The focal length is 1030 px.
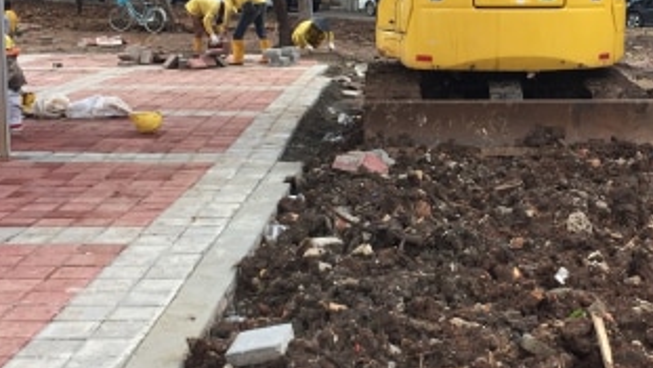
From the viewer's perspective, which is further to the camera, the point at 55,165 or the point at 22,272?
the point at 55,165

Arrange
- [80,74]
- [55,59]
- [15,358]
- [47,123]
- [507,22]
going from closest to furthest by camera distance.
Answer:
[15,358] → [507,22] → [47,123] → [80,74] → [55,59]

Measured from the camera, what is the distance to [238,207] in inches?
255

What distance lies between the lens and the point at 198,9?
17.1 meters

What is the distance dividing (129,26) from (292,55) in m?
10.6

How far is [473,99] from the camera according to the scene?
8.47 metres

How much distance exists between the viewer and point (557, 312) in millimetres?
4487

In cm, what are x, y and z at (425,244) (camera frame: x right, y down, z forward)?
(52, 32, 547)

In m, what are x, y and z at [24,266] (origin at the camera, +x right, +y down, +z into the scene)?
(-1.49, 0.40, 5.44)

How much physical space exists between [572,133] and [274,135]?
2.64 m

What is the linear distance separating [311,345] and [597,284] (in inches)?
56.5

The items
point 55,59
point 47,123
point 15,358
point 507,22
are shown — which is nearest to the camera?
point 15,358

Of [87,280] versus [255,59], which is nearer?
[87,280]

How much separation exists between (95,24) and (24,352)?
2455 centimetres

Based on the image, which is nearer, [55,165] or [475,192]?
[475,192]

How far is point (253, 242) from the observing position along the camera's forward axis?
5.68 m

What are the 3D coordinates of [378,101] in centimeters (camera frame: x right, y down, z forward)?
(41, -64, 810)

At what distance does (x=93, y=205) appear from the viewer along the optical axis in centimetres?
670

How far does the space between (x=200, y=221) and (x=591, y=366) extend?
2.83 meters

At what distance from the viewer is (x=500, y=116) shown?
802 cm

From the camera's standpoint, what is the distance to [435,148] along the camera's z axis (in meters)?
7.94

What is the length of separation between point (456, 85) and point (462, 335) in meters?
5.27

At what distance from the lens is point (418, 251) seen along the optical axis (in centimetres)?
544
